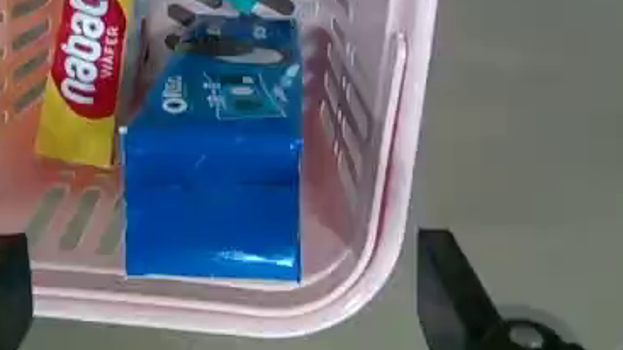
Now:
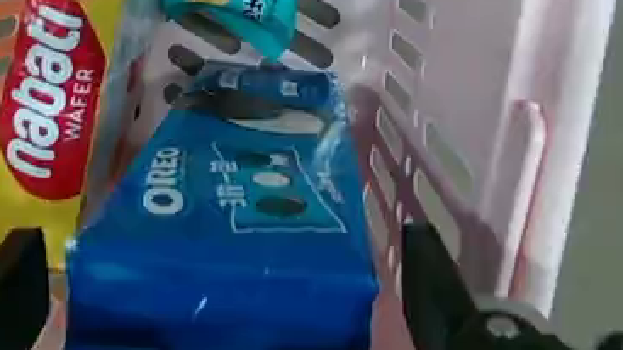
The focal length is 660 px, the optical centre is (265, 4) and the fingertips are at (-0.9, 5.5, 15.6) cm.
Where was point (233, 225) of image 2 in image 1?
[217, 116]
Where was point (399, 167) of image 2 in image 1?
[339, 83]
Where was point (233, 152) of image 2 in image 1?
[217, 76]
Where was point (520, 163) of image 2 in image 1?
[392, 72]
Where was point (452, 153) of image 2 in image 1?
[364, 70]
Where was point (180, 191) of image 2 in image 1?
[184, 99]
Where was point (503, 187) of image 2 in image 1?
[385, 88]
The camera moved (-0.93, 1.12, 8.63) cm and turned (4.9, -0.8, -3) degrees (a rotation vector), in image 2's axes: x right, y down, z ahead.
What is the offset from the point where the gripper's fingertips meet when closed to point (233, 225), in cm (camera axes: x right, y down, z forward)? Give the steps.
In image 1: (217, 116)
Lens distortion: small
Without the rotation = (217, 116) rotated by (-4.9, 0.8, 3) degrees = (218, 172)
Parallax in y = 172 - 225 = -53 px
Pixels from centre = 172 - 4 = 168 px
Depth = (focal length * move down - pixels from centre * move ahead) / parallax = (660 * 1.12 - 168 * 8.63) / (-53) = (739.2 - 1449.84) / (-53) = -710.64 / (-53) = 13.4 cm
Right of the camera = (x - centre x) * depth / focal length = (233 - 265) * 13.4 / 660 = -0.6 cm
Down from the camera = (y - centre y) * depth / focal length = (225 - 4) * 13.4 / 660 = 4.5 cm
From the fingertips = (right, down, depth) - fingertips = (-0.6, 4.5, 13.4) - (-0.9, 5.5, 15.6) = (0.3, -1.0, -2.2) cm
Between the fingers? maybe
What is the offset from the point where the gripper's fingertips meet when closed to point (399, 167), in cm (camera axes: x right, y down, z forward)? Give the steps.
In image 1: (339, 83)
Lens distortion: small
Without the rotation = (339, 83) rotated by (-4.9, 0.8, 3) degrees = (344, 145)
Parallax in x = 344 - 399 = -55 px
Pixels from centre = 344 - 265 = 79 px
Depth = (focal length * move right - pixels from centre * move ahead) / parallax = (660 * (-0.93) - 79 * 8.63) / (-55) = (-613.8 - 681.77) / (-55) = -1295.57 / (-55) = 23.6 cm
Right of the camera = (x - centre x) * depth / focal length = (399 - 265) * 23.6 / 660 = 4.8 cm
Down from the camera = (y - centre y) * depth / focal length = (167 - 4) * 23.6 / 660 = 5.8 cm
From the fingertips = (right, down, depth) - fingertips = (4.8, 5.8, 23.6) - (-0.9, 5.5, 15.6) = (5.7, 0.3, 8.0) cm
Between the fingers? no
